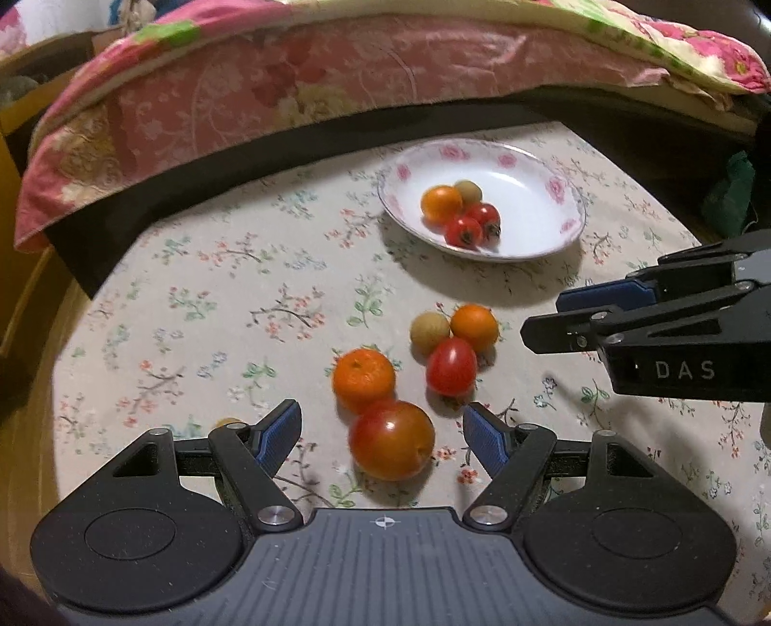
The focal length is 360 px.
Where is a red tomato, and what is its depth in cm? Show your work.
Pixel: (451, 366)
Endpoints: (445, 397), (458, 338)
Size in pixels = sqrt((458 - 445)^2 + (397 - 338)^2) = 60 px
Actual size ≈ 3.4 cm
Depth = focal length * actual size / size in pixels = 360 * 3.4 / 60 = 20.4 cm
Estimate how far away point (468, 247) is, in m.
0.250
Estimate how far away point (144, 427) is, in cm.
19.4
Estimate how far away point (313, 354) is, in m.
0.229
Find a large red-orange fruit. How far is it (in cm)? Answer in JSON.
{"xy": [391, 441], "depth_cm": 15.9}
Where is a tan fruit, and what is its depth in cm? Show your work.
Pixel: (429, 329)
Endpoints: (412, 346), (444, 315)
Size in pixels = sqrt((444 - 412)^2 + (346 - 315)^2) = 45 px
Actual size ≈ 2.7 cm
Depth = focal length * actual size / size in pixels = 360 * 2.7 / 45 = 21.6 cm
